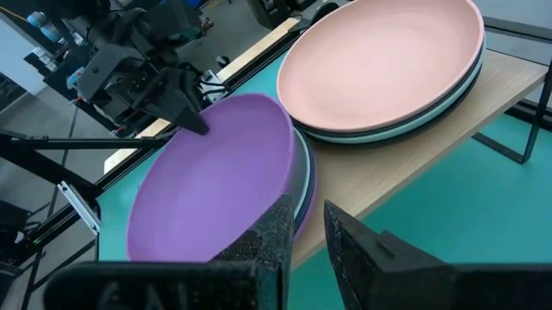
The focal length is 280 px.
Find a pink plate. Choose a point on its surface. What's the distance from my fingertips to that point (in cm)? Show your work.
Where the fingertips would meet: pixel (303, 204), depth ~ 10.9 cm
Pink plate: pixel (380, 64), depth ~ 28.0 cm
Ahead = object depth - fingertip depth = 28.0 - 10.9 = 17.1 cm
Right of the fingertips ~ 9.3 cm
Down from the fingertips ~ -11.2 cm
Total distance = sqrt(ahead**2 + right**2 + down**2) = sqrt(17.1**2 + 9.3**2 + (-11.2)**2) = 22.5 cm
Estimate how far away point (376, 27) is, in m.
0.31
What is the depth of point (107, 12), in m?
0.31
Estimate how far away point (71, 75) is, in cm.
208.8
